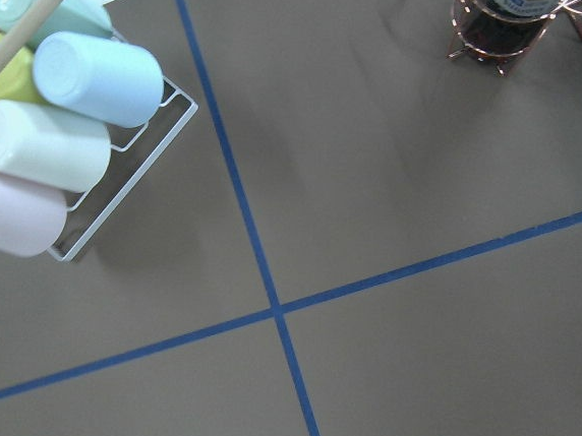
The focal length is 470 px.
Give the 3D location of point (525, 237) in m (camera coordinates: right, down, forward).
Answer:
(0.227, 0.019, 0.453)

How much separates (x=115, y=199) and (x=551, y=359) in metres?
0.468

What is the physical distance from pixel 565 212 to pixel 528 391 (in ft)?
0.569

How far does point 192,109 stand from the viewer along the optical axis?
1.706ft

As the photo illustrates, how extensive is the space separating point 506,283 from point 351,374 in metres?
0.174

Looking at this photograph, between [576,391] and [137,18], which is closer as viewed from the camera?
[576,391]

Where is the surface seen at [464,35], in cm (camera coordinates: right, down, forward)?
(16.9, -17.8, 46.0)

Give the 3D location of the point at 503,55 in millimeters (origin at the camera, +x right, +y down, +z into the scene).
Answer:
(192, -148, 428)

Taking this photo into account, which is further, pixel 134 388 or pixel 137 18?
pixel 137 18

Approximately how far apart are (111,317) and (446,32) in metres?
0.462

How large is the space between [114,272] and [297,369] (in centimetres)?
22.1

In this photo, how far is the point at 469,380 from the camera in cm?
44.6

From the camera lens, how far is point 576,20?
470 millimetres

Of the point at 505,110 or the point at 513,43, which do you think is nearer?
the point at 513,43

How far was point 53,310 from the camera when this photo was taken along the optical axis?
0.517 m

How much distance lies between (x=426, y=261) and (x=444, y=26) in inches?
9.61

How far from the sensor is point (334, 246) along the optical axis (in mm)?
480

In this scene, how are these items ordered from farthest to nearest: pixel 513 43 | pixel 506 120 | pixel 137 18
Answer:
1. pixel 137 18
2. pixel 506 120
3. pixel 513 43

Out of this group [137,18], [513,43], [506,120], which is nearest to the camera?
[513,43]

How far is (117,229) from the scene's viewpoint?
1.696ft

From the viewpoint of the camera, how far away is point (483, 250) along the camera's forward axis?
45.8 centimetres

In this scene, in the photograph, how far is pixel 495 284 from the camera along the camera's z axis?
452 millimetres

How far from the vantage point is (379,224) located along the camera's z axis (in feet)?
1.562
